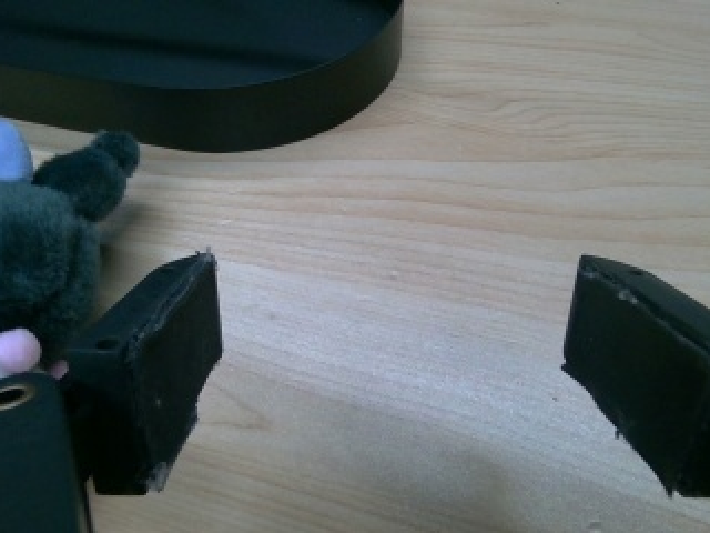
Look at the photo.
[request] Compare the depth of point x=582, y=489 and point x=362, y=98. Which is farther?
A. point x=362, y=98 B. point x=582, y=489
[reply] A.
[request] how far behind point x=422, y=467, depth-wise, is point x=289, y=143?
A. 4.1 centimetres B. 7.3 centimetres
[reply] B.
[request] in the picture how much farther away point x=555, y=414 is than point x=114, y=438
A. 2.1 centimetres B. 11.1 centimetres C. 3.7 centimetres D. 6.4 centimetres
[reply] D.
